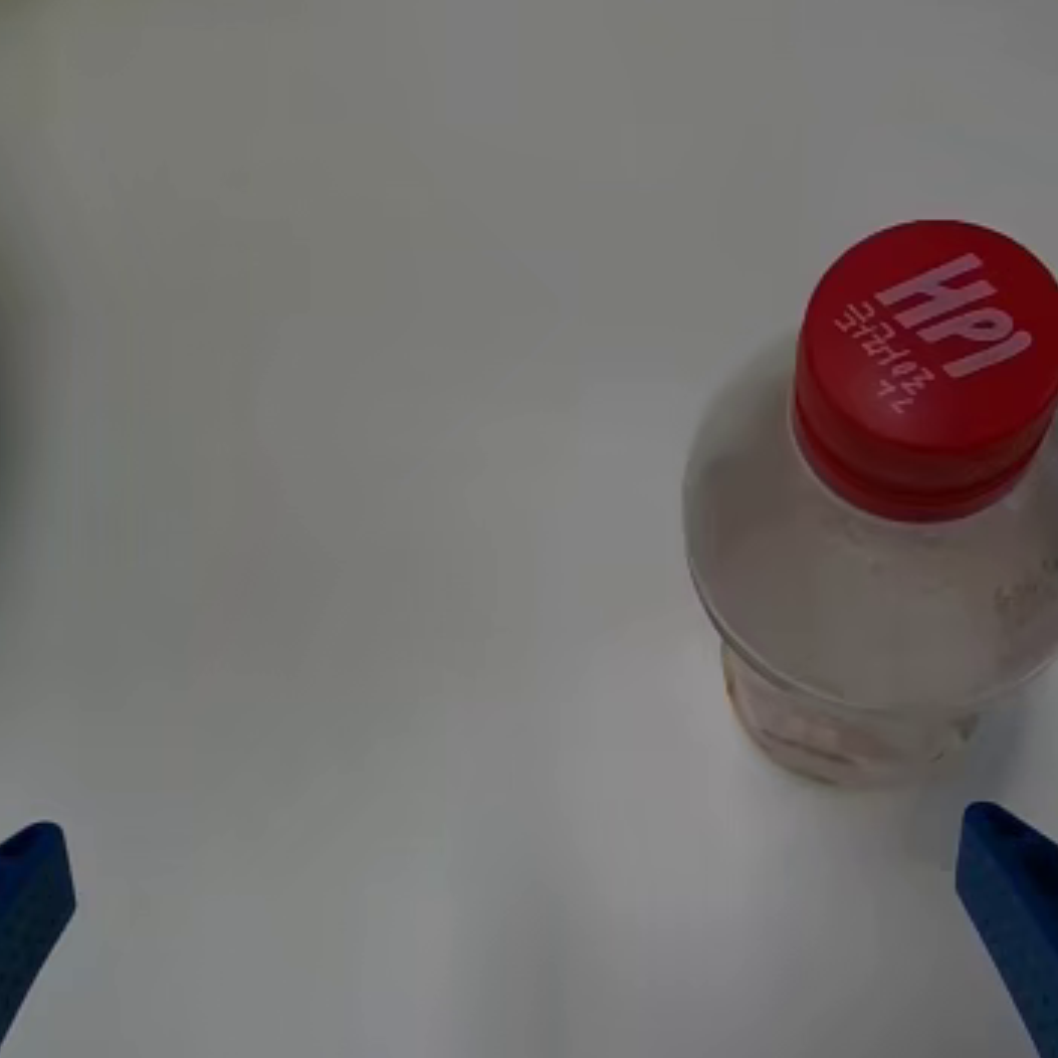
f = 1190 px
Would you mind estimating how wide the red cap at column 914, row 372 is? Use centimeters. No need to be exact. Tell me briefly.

Edge to edge, the red cap at column 914, row 372 spans 3 cm.

